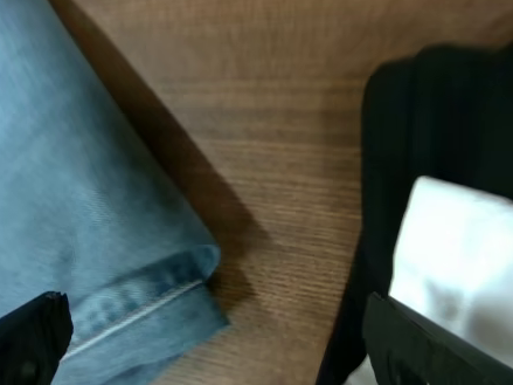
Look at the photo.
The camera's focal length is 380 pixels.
In the end effector frame, the vertical misalignment between the approach axis and the white garment located at (494, 275) is 0.006 meters up.
Relative to the jaws, the side-to-side position of the denim located at (16, 203) is 0.088 meters to the left.
The axial distance from the jaws to the denim located at (16, 203) is 0.073 meters.
The left/right gap between the gripper fingers and the white garment located at (494, 275) measures 0.072 meters to the right.
